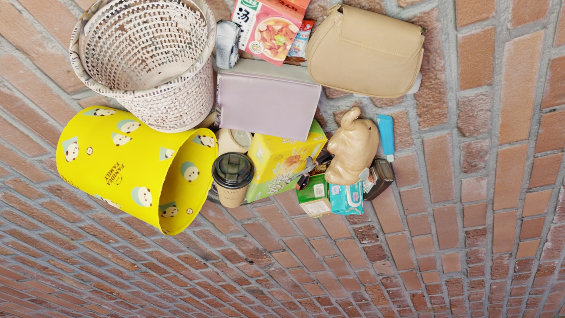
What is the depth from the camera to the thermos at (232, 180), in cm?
91.5
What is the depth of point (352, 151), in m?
0.889
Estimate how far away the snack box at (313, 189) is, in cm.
108.5
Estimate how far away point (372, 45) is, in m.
0.676
